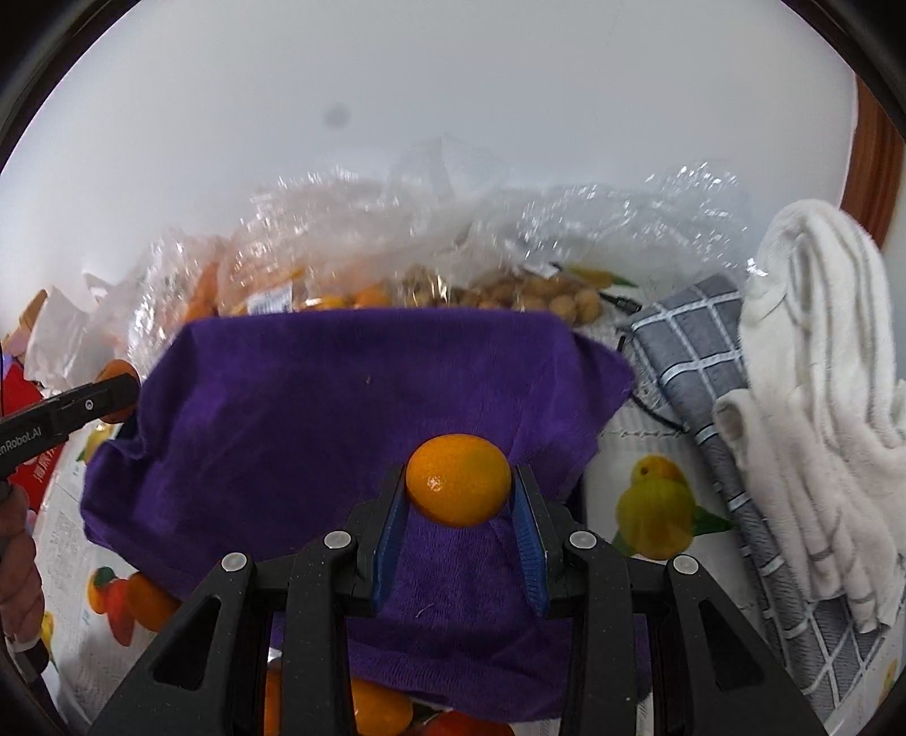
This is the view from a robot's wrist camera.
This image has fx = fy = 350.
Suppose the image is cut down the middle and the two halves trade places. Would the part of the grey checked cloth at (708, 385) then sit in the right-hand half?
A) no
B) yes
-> A
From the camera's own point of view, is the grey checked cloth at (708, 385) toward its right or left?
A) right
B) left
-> A
